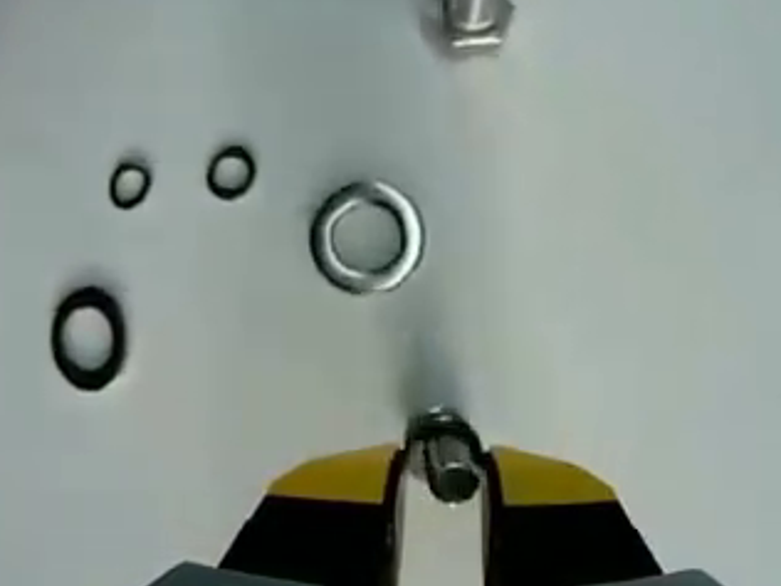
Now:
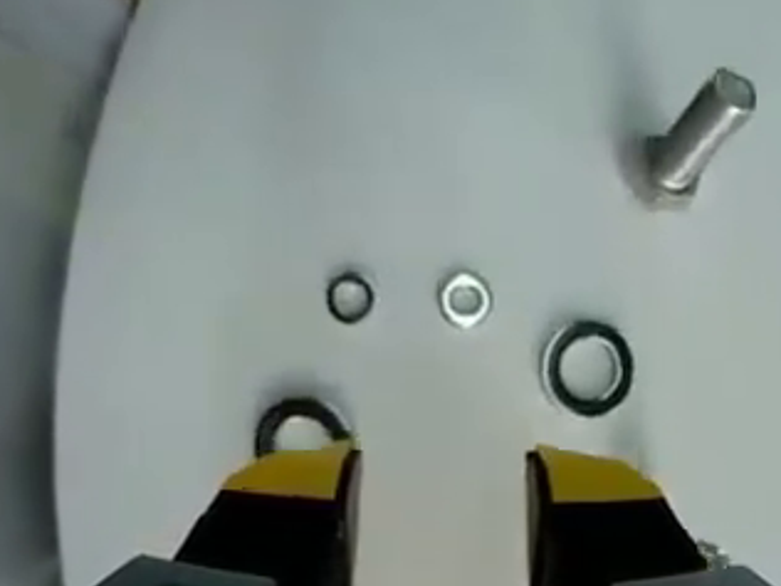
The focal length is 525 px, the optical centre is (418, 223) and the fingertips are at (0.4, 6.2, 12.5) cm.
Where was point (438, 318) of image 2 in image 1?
[209, 195]
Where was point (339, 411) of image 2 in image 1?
[120, 301]
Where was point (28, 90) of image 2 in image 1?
out of view
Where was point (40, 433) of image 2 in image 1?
out of view
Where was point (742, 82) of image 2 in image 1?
out of view
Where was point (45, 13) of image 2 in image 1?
out of view
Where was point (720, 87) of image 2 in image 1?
out of view
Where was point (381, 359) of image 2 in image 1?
[159, 244]
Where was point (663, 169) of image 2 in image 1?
[455, 9]
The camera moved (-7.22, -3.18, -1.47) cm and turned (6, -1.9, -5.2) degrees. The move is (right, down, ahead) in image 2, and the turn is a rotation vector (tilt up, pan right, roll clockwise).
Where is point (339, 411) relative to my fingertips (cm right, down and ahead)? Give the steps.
Match in image 1: (120, 301)
Lens distortion: too large to triangulate
Estimated depth ≈ 17.1 cm
Right of the camera ≈ -2.7 cm
Down from the camera ≈ 6.5 cm
From the fingertips = (right, down, depth) - fingertips = (-2.7, 6.5, 17.1) - (0.4, 6.2, 12.5) = (-3.1, 0.3, 4.6) cm
Between the fingers? no
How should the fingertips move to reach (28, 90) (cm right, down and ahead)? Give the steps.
Match in image 1: out of view, so can't triangulate
Estimated depth ≈ 19.4 cm
Right of the camera ≈ -18.7 cm
Down from the camera ≈ -6.4 cm
From the fingertips = (right, down, depth) - fingertips = (-18.7, -6.4, 19.4) - (0.4, 6.2, 12.5) = (-19.1, -12.6, 6.9) cm
Between the fingers? no
